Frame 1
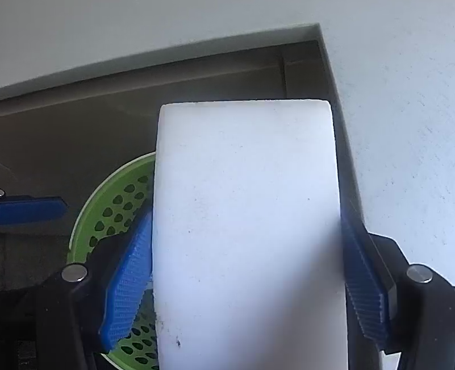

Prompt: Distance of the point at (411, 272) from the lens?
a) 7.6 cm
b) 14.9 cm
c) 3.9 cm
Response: a

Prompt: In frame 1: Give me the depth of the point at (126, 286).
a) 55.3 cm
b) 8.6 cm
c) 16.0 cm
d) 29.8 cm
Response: b

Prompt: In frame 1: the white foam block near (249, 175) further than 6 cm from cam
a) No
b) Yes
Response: b

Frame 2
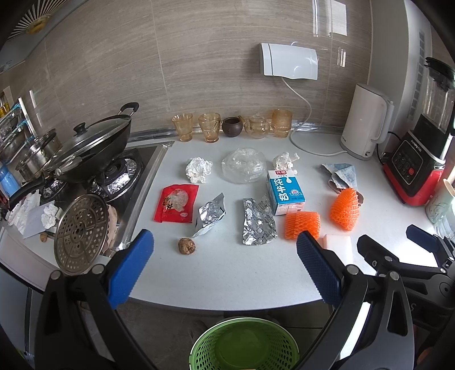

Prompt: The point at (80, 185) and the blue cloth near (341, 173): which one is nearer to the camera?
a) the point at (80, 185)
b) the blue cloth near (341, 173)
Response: b

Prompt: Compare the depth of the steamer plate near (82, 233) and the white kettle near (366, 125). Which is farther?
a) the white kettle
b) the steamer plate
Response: a

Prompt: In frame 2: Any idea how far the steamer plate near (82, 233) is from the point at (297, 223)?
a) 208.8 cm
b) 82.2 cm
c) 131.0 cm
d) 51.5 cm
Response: d

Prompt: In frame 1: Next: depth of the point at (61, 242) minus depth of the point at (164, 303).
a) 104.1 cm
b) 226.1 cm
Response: a

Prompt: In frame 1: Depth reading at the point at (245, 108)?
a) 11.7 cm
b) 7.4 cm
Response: a

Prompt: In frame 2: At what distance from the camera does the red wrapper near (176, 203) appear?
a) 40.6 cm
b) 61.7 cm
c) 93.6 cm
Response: a

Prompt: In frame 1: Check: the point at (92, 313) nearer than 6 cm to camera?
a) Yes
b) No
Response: b

